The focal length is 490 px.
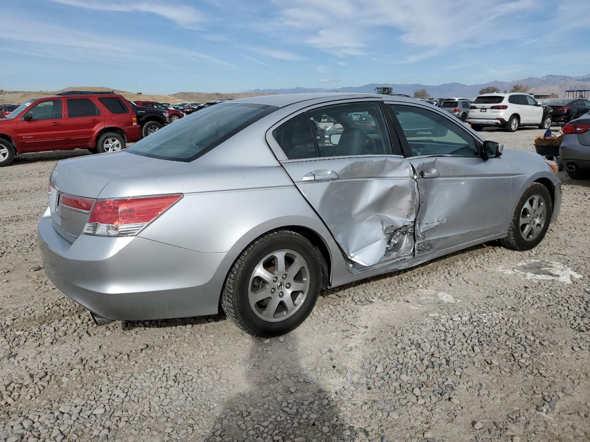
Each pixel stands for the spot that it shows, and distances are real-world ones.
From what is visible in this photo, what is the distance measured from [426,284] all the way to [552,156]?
6.55 m

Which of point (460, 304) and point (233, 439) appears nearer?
point (233, 439)

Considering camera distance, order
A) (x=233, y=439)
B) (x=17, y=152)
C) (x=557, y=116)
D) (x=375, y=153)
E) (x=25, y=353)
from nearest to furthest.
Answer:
(x=233, y=439), (x=25, y=353), (x=375, y=153), (x=17, y=152), (x=557, y=116)

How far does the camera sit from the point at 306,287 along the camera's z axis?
338 centimetres

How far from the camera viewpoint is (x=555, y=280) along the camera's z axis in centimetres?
428

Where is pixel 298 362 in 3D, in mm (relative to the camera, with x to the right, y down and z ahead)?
(25, 896, 3092)

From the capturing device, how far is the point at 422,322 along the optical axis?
357 cm

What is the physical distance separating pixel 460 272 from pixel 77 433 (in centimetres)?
339

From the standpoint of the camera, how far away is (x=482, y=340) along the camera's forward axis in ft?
10.8

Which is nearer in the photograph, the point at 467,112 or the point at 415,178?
the point at 415,178

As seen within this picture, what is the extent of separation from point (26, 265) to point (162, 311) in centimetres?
257

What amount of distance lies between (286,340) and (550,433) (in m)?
1.64

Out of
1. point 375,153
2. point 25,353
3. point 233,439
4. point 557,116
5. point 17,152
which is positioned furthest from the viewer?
point 557,116

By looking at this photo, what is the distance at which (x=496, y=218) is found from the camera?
458 centimetres

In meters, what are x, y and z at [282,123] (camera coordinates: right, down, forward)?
(-0.09, -0.68, 3.39)

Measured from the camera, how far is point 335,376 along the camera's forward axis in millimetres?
2924

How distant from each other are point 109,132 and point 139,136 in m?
0.80

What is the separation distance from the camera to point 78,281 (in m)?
2.87

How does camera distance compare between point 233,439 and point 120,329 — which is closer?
point 233,439

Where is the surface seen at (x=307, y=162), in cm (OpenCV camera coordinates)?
(8, -40, 337)

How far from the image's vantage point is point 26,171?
38.0ft

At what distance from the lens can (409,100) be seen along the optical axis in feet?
13.8

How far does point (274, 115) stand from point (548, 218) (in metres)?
3.37
